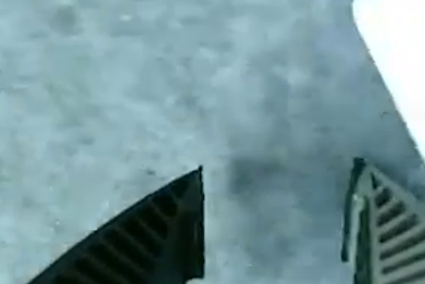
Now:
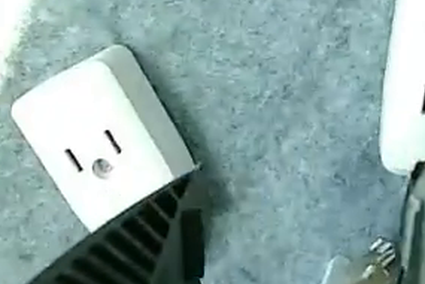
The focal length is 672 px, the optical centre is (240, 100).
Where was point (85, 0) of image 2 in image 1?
out of view
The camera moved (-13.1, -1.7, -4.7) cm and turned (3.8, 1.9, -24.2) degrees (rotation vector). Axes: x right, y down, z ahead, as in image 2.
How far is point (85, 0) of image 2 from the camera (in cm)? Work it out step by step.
In image 1: out of view, so can't triangulate
Depth ~ 17.7 cm
